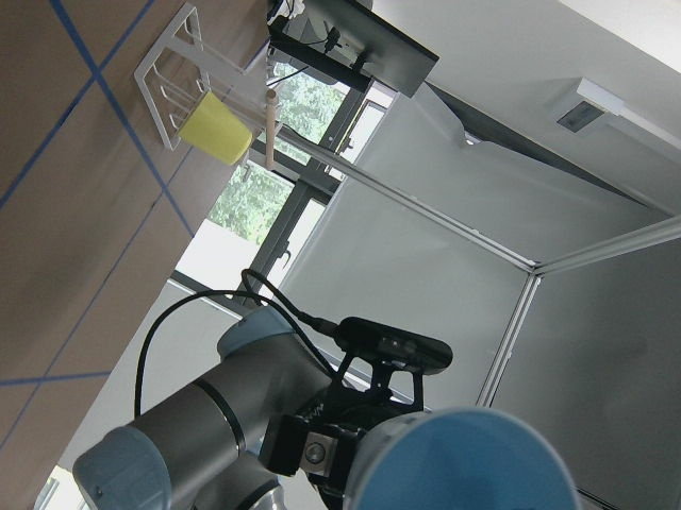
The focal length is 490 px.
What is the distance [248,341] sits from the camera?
52.4cm

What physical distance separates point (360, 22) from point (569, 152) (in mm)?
2370

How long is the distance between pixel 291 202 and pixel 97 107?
7.376 ft

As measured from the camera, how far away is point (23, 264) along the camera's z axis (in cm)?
62.3

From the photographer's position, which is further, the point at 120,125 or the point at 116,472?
the point at 120,125

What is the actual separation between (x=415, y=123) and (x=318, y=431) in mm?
2813

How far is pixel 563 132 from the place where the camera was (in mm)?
2805

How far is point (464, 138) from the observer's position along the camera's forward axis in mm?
2992

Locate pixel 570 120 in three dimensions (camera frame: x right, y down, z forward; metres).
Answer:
(1.206, -0.723, 2.596)

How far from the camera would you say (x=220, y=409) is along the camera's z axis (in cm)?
45.2

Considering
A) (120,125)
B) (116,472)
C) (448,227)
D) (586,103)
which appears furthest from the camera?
(586,103)

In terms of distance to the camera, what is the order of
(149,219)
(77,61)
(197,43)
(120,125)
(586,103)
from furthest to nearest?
1. (586,103)
2. (149,219)
3. (197,43)
4. (120,125)
5. (77,61)

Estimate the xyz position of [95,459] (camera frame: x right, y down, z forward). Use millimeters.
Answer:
(-204, 167, 409)

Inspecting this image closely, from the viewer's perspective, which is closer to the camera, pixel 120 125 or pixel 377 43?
pixel 120 125

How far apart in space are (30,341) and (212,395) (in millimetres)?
451

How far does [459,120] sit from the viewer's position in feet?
9.848

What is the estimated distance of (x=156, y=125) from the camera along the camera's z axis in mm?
773

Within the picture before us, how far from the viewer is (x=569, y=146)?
2.899 meters

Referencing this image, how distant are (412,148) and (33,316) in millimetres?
2492

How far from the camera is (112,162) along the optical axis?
0.705 m

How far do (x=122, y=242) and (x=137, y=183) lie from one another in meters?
0.132

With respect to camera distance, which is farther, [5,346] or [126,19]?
[5,346]

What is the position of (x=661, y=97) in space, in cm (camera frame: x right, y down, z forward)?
(147.1, -74.0, 226.2)
